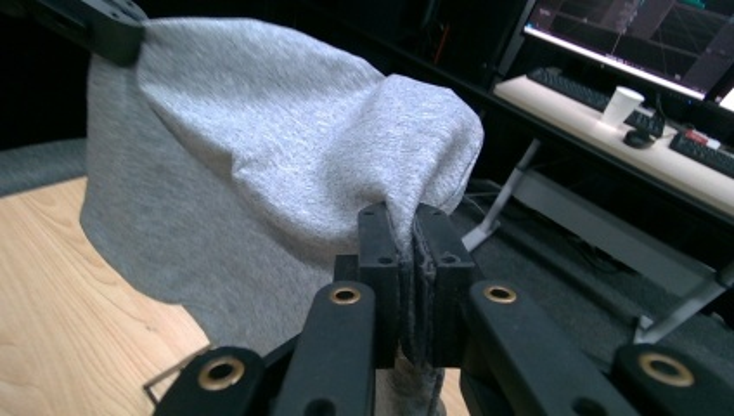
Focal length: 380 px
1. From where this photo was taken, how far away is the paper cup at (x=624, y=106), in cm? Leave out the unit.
104.4
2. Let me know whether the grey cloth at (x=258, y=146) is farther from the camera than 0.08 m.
yes
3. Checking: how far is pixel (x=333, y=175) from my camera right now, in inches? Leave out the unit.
6.5
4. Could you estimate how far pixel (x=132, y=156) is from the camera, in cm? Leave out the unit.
19.8
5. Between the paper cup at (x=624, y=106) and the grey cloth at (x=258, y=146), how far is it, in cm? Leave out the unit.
118.4
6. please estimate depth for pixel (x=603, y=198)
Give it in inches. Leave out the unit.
69.5
